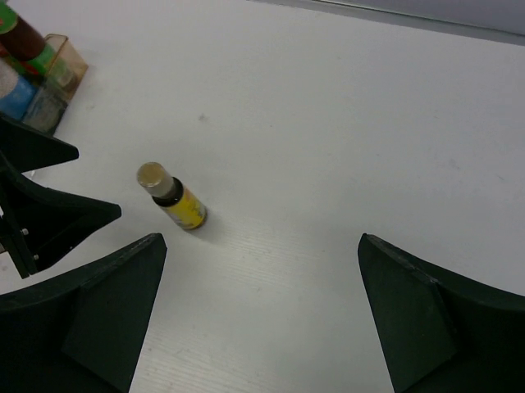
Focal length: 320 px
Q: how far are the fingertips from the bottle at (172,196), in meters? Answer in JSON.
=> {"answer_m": 0.217}
